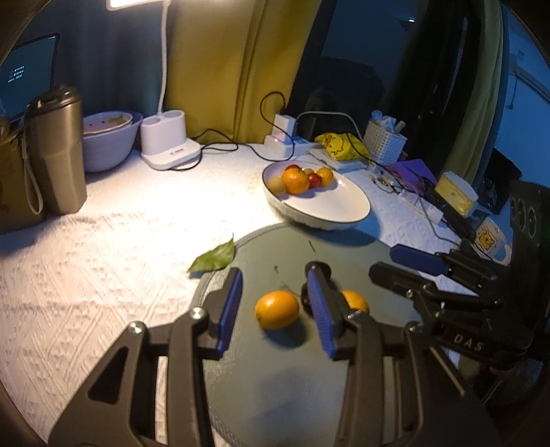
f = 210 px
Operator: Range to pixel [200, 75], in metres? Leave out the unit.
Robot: 0.305
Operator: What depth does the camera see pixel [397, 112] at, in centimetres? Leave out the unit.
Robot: 79.7
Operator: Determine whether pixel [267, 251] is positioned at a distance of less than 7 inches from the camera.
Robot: no
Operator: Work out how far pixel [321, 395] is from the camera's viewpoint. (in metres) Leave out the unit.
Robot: 0.127
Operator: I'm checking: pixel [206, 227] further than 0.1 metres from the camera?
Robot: yes
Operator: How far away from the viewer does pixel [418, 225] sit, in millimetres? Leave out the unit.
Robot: 366
